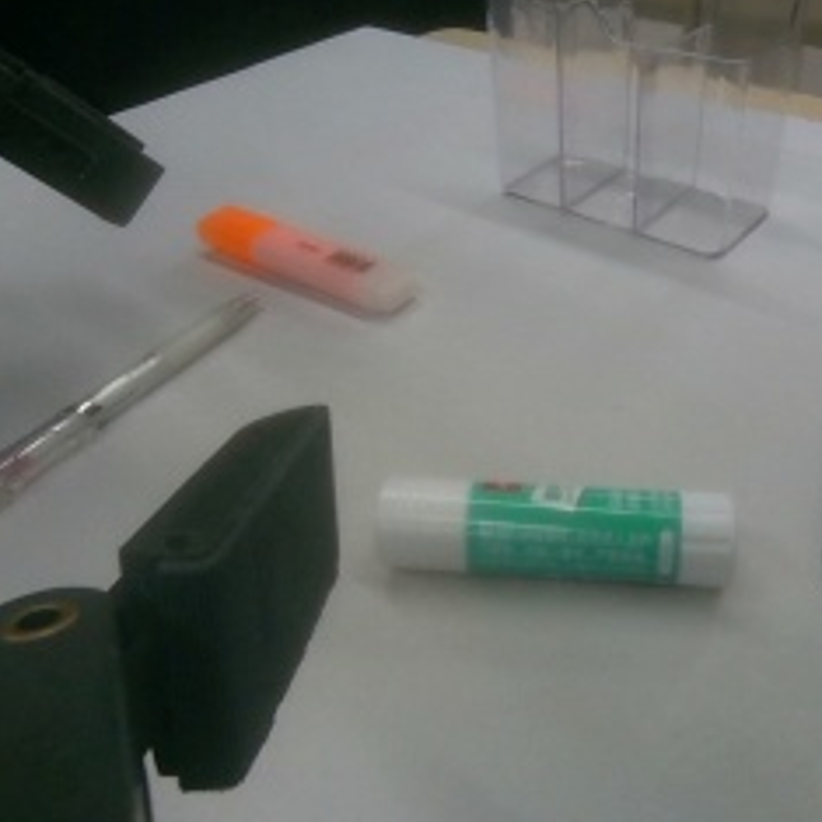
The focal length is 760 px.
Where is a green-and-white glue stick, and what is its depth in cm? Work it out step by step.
Location: (557, 529)
Edges: (375, 521), (735, 541)
Apparent span = √((735 − 375)² + (541 − 521)²) = 361 px
Real span ≈ 9.5 cm
Depth = focal length × real span ÷ apparent span = 760 × 9.5 ÷ 361 = 20.0 cm
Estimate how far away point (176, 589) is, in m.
0.063
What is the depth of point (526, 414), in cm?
26.9
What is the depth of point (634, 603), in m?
0.208
